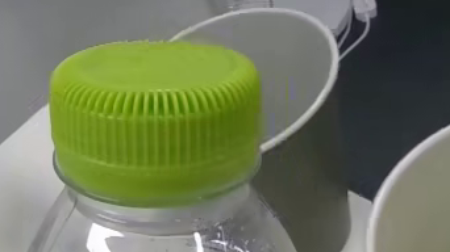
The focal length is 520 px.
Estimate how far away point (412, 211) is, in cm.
34.0
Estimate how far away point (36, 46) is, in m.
1.879
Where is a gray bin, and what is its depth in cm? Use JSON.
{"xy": [301, 171], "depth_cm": 42.5}
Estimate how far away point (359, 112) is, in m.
1.666
